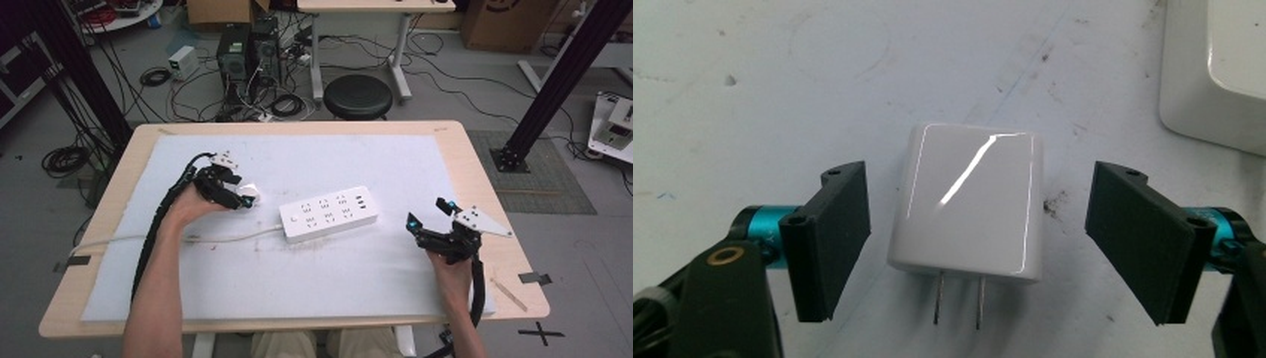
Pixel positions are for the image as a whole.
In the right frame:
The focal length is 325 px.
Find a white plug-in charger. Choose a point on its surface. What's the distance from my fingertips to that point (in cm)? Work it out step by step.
Where the fingertips would meet: at (977, 200), depth ≈ 11.4 cm
White plug-in charger: at (966, 203), depth ≈ 10.0 cm
Ahead = object depth − fingertip depth = 10.0 − 11.4 = -1.4 cm
Right of the fingertips ≈ -0.4 cm
Down from the fingertips ≈ 0.0 cm
Distance = √(ahead² + right² + down²) = √((-1.4)² + (-0.4)² + 0.0²) = 1.5 cm
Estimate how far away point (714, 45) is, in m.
0.161
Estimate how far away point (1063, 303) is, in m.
0.115
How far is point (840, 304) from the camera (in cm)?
11.5
